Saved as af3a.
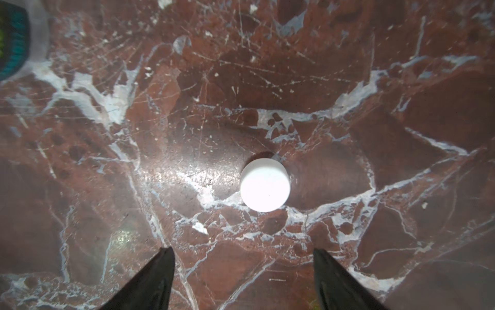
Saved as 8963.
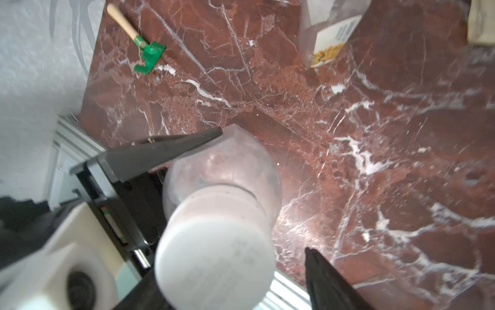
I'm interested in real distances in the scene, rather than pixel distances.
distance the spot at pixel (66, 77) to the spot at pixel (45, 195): 364 millimeters
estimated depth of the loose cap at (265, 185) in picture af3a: 134 millimeters
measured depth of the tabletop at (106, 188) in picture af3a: 150 millimeters
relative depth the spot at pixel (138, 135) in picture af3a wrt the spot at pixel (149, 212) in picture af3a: -25 millimeters
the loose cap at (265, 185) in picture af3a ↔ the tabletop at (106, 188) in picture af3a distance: 135 millimeters
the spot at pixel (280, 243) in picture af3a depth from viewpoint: 169 millimeters
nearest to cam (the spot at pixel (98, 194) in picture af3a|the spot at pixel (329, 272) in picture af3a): the spot at pixel (329, 272) in picture af3a
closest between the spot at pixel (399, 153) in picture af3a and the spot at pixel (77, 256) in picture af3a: the spot at pixel (399, 153) in picture af3a
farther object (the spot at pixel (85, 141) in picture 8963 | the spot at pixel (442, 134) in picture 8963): the spot at pixel (85, 141) in picture 8963
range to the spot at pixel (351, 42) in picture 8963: 284 millimeters
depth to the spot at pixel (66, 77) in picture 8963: 470 millimeters
